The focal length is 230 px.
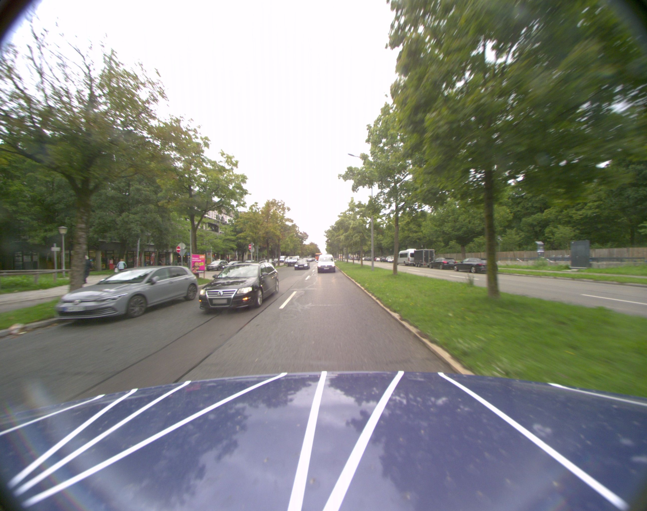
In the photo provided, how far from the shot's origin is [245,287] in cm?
690

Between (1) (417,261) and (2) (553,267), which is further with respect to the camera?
(1) (417,261)

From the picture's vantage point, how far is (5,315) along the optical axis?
22.5 feet

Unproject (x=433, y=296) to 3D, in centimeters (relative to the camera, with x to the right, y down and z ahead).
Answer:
(372, 132, 777)

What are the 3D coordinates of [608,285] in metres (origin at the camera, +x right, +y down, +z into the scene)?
(14.62, 1.42, 11.71)

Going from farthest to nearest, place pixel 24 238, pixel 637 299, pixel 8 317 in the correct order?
pixel 24 238, pixel 637 299, pixel 8 317

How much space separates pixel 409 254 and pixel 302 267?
1798 centimetres

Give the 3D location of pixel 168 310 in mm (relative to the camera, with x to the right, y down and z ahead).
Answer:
(-5566, 1868, 8065)

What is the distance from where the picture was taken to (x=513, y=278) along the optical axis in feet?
51.7

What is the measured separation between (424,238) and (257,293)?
48499 mm

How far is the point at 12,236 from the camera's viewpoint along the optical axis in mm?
24867

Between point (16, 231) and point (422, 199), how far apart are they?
42.0m

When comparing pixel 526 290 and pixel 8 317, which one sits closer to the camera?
pixel 8 317

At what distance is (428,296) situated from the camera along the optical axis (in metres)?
7.81

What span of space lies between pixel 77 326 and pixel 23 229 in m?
33.1

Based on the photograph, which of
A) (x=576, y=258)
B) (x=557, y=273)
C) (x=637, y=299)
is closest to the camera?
(x=637, y=299)

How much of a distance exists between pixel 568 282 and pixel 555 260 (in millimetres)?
14259

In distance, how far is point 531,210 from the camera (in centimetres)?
4132

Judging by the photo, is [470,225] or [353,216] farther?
[470,225]

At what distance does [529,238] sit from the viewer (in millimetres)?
42722

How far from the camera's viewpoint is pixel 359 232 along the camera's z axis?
2312cm

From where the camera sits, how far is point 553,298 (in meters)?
8.10

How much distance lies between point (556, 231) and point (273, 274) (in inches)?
1826
